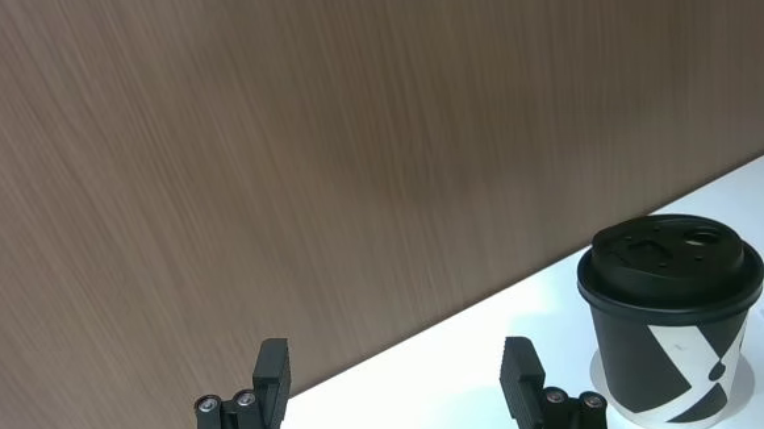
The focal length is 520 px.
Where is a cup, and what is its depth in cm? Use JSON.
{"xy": [675, 327], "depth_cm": 24.9}
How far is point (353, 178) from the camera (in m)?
0.39
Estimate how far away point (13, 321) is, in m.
0.32
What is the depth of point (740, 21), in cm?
50.9
